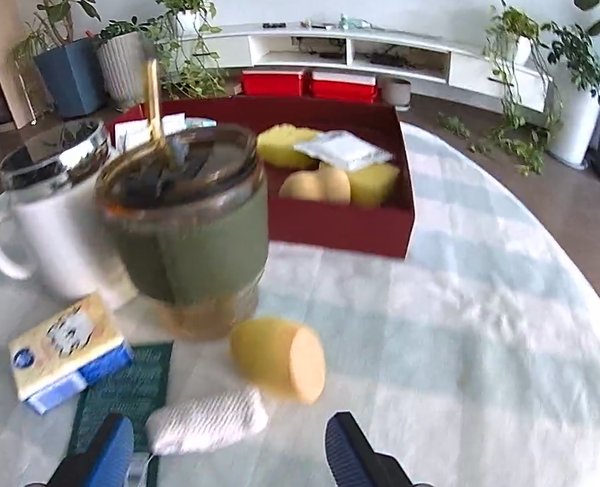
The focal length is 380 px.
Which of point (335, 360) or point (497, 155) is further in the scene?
point (497, 155)

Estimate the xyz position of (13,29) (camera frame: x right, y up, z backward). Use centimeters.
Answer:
(-189.2, 173.3, -187.5)

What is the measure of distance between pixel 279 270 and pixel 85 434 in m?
0.167

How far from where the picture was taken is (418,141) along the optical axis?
1.507 ft

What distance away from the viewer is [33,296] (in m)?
0.247

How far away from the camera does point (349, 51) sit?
5.508 ft

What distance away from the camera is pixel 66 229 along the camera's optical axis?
7.48 inches

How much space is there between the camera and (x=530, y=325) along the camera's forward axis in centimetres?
23.5

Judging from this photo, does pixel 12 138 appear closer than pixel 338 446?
No

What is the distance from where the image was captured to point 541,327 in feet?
0.766

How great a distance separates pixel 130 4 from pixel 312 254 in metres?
2.358

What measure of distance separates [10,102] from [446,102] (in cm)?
291.2

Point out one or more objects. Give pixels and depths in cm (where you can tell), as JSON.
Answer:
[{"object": "green-sleeved glass cup", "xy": [185, 240]}, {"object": "yellow sponge", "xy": [279, 358], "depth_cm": 17.4}, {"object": "red box", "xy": [341, 229], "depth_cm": 27.3}, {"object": "white knitted roll", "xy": [207, 420], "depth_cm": 16.0}]

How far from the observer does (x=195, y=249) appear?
166 mm

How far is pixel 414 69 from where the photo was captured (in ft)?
5.734

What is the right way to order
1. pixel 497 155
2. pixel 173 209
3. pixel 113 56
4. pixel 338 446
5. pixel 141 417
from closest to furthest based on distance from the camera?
pixel 338 446 → pixel 173 209 → pixel 141 417 → pixel 497 155 → pixel 113 56

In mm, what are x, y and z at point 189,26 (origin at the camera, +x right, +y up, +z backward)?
(-494, 1161, -1698)

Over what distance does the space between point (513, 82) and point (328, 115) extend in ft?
5.114
